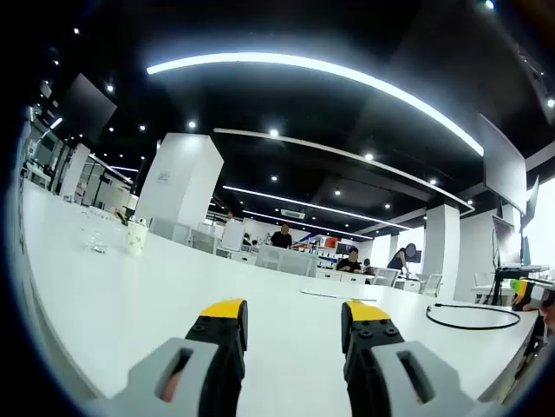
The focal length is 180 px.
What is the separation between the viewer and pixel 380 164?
287.3 cm

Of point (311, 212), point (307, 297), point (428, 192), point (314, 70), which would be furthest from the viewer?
point (311, 212)

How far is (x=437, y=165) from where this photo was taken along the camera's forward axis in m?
2.611

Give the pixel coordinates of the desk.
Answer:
(130, 295)

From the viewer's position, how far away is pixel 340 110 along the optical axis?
91.23 inches

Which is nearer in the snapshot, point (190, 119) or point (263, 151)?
point (190, 119)

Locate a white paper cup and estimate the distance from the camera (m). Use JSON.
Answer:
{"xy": [135, 236], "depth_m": 0.354}

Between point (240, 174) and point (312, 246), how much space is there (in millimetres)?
3104

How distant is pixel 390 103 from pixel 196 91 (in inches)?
116.07

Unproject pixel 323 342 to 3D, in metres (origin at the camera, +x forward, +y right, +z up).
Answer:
(0.208, 0.045, -0.182)

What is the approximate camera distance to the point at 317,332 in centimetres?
24.7

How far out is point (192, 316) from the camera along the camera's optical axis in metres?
0.194

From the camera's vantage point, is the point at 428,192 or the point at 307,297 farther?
the point at 428,192

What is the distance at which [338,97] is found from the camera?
2.087 meters

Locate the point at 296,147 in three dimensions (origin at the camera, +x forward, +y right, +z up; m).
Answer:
(3.452, 0.098, 1.305)

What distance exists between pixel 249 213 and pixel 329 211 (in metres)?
2.462

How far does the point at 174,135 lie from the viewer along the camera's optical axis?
274.3cm

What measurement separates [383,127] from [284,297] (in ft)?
9.356

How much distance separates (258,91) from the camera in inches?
87.39
